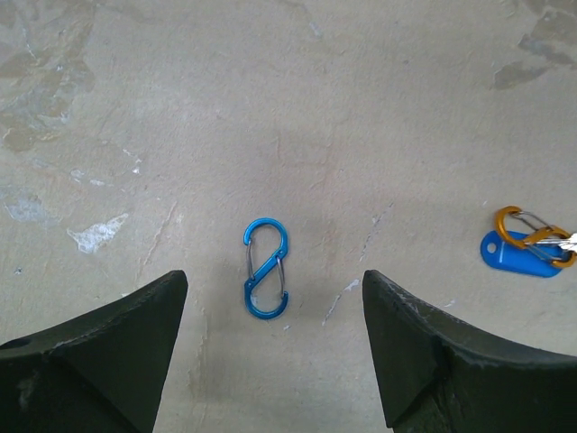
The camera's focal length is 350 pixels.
On a slide of this picture viewed from its reverse side, which way from the blue tag at pixel <499, 254> is the blue clip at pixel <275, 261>, left or right?
Answer: right
If I'm looking into the lens and want the blue tag at pixel <499, 254> moved next to the blue clip, do I move it to my right or left?
Answer: right
